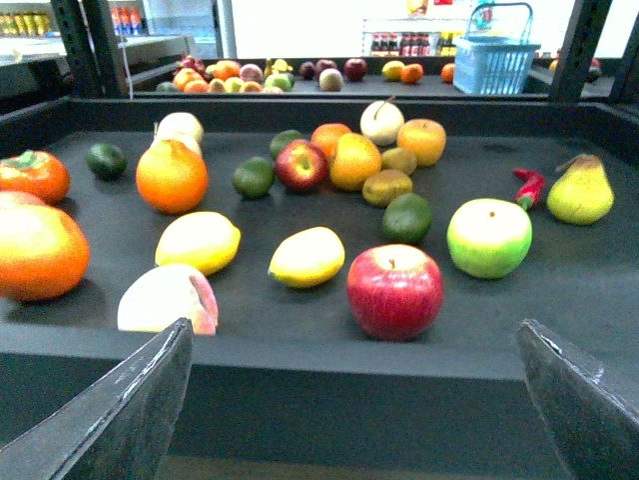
the orange at pixel column 172, row 177 width:
9.9cm
length estimate for the lemon at pixel column 310, row 257:
8.4cm
width of the lemon at pixel column 310, row 257:
5.9cm
farther from viewpoint the lemon at pixel column 310, row 257 vs the orange at pixel column 172, row 177:
the orange
